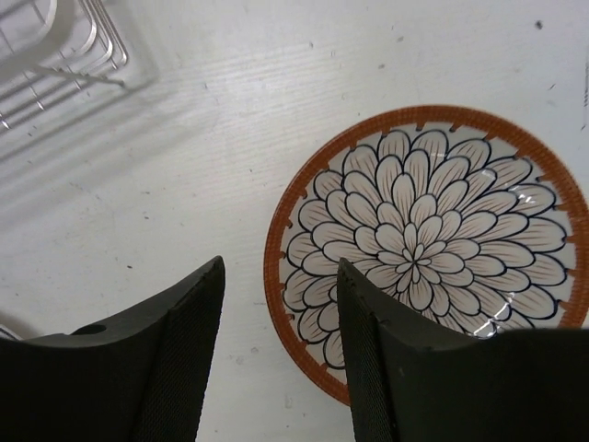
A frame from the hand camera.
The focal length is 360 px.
Of point 51,127 and point 42,371, which is a longer way from the camera?
a) point 42,371 b) point 51,127
b)
Could you check if point 264,161 is closer to the camera than 60 cm?
a) Yes b) No
a)
Is point 491,195 less than 60 cm from the camera?
a) Yes b) No
a)
Check: point 282,294 nearer than 40 cm to camera?
a) Yes b) No
a)
What's the z-distance of point 95,55 from the camera?
a) 26 cm b) 7 cm c) 14 cm
a)
